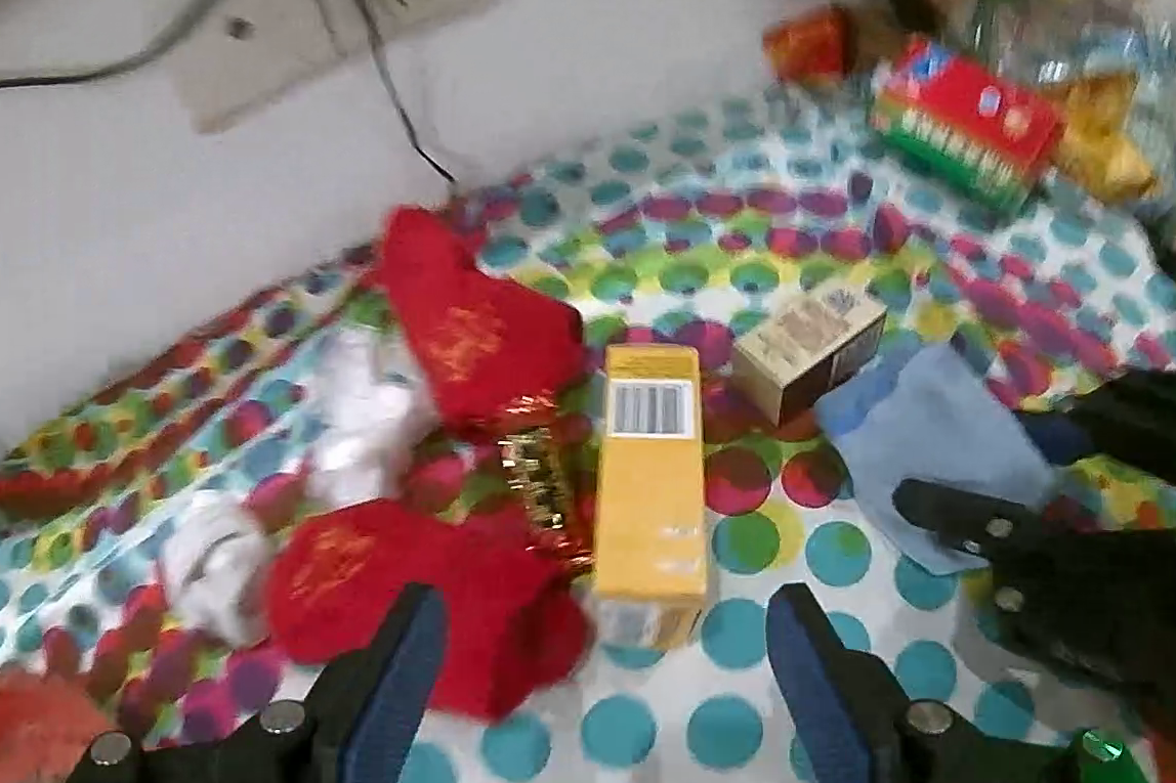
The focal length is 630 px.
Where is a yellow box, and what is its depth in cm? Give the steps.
Location: (653, 484)
Edges: (595, 494), (705, 499)
Size in pixels = sqrt((705 - 595)**2 + (499 - 494)**2) = 110 px
Real size ~ 3.0 cm
Distance = focal length * real size / size in pixels = 630 * 3.0 / 110 = 17.2 cm
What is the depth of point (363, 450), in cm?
22.5
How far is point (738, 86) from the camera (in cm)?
39.6
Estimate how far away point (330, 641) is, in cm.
17.8
